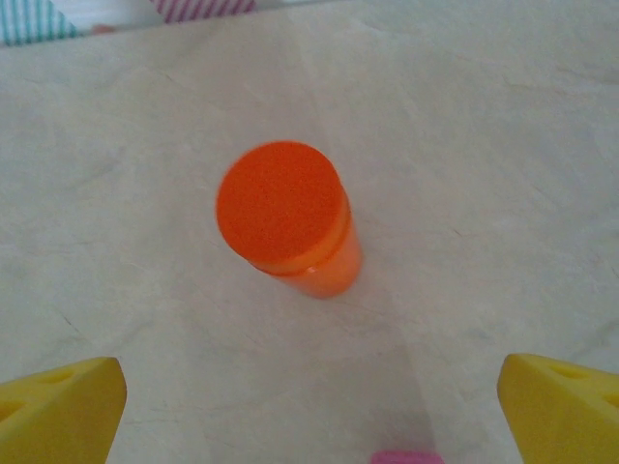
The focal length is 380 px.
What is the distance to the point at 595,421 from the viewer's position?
0.06 meters

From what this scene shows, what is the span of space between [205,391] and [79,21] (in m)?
0.34

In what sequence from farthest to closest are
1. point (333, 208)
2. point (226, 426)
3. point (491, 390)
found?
point (226, 426) > point (491, 390) > point (333, 208)

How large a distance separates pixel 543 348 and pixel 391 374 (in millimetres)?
85

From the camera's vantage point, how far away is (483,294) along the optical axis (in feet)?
0.73

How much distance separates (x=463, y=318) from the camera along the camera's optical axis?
0.724 ft

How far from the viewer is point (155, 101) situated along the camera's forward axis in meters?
0.31

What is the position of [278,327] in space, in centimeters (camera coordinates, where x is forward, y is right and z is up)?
(24.1, -1.7, -6.0)

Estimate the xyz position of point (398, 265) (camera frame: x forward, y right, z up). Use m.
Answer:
(0.236, 0.058, -0.020)

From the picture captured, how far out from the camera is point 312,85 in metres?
0.28

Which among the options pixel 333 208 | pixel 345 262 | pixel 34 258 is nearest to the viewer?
pixel 333 208

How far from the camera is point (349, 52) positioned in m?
0.28

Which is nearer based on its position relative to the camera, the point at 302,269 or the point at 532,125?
the point at 302,269

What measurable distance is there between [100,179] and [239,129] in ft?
0.39

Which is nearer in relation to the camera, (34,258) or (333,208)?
(333,208)

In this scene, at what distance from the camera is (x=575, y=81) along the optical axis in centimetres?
24.4

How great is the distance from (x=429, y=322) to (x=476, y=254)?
50 mm

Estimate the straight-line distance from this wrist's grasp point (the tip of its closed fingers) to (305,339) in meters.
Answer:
0.15

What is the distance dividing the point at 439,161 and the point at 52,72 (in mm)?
346

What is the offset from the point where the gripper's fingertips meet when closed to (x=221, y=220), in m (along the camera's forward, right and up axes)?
(0.054, -0.034, 0.040)

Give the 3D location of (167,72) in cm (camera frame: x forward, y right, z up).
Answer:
(31.5, -11.4, 13.4)

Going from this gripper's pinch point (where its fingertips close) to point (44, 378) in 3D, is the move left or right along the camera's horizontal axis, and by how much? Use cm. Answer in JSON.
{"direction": "left", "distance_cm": 5.5}

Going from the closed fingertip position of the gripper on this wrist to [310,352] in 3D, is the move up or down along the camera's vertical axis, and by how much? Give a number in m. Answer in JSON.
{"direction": "down", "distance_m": 0.038}

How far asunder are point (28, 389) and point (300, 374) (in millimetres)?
176

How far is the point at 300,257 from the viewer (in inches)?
5.49

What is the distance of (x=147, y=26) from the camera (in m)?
0.34
